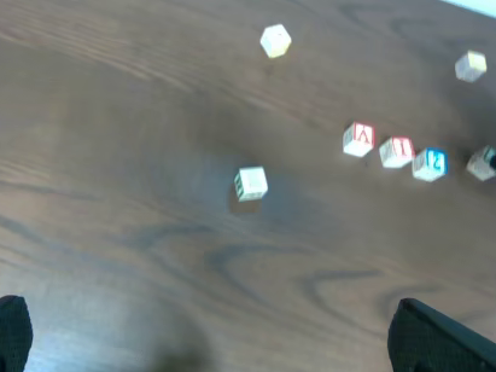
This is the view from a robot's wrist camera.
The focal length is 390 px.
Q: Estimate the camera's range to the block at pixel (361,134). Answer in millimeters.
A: 519
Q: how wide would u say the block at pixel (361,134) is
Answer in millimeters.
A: 38
